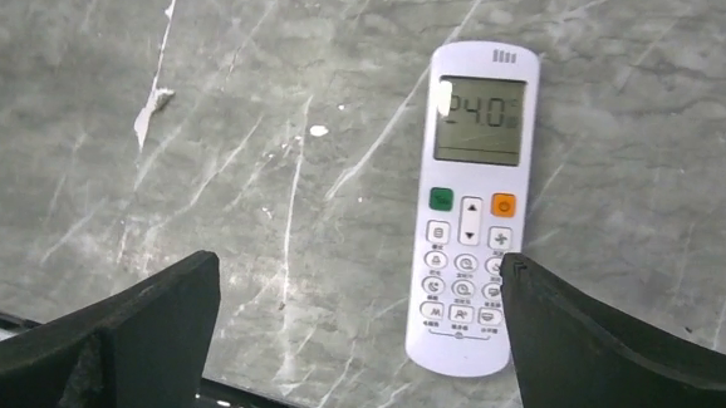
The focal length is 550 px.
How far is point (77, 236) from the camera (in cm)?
27.5
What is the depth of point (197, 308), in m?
0.131
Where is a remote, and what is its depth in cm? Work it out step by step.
Location: (484, 72)
Edges: (456, 375), (487, 41)
Size in the image = √((487 − 456)² + (375 − 41)²) = 335 px
Physical size ≈ 14.5 cm
Depth = focal length × physical size ÷ size in the image = 550 × 14.5 ÷ 335 = 23.8 cm
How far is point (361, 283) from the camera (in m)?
0.263
